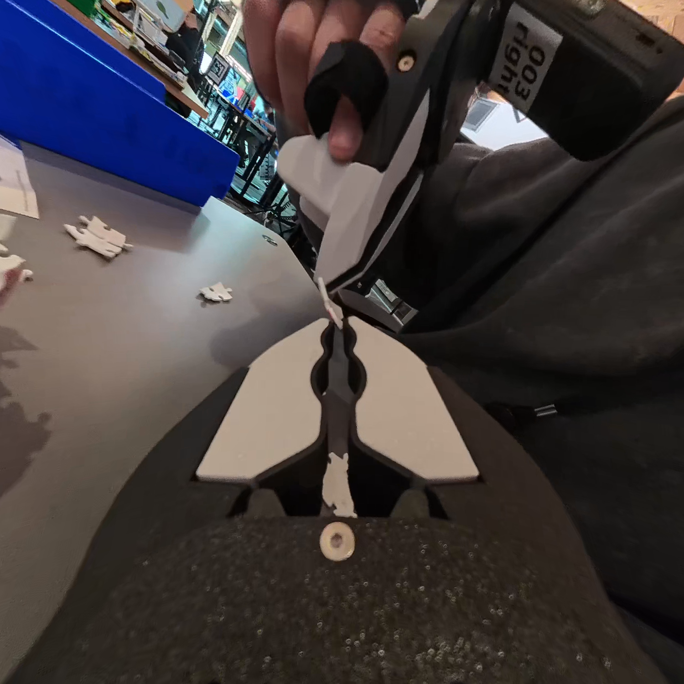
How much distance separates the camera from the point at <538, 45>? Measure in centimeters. 13.1 cm.
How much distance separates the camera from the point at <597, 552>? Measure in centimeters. 20.0 cm.
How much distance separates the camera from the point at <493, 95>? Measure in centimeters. 384.7 cm.
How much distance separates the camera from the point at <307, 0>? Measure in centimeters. 12.9 cm.
